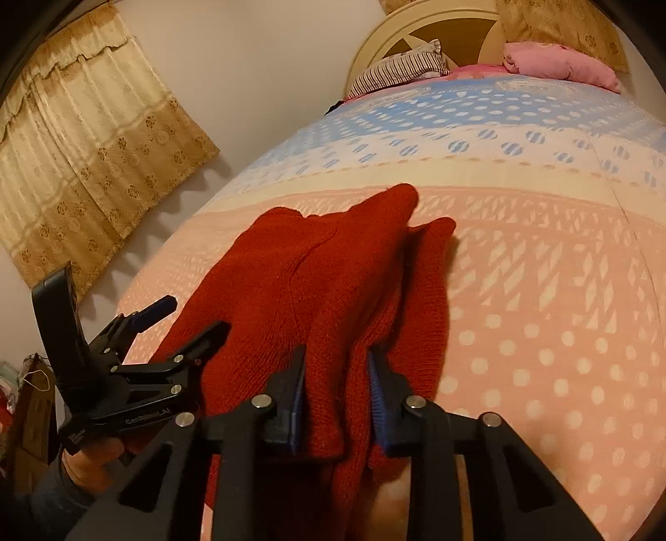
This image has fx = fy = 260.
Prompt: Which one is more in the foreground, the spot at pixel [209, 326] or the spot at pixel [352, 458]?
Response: The spot at pixel [352, 458].

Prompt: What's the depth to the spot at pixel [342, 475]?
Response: 0.080 m.

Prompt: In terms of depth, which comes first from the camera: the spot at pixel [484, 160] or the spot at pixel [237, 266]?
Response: The spot at pixel [237, 266].

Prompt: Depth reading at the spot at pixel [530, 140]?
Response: 0.220 m.

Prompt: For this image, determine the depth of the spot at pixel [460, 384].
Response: 0.112 m.

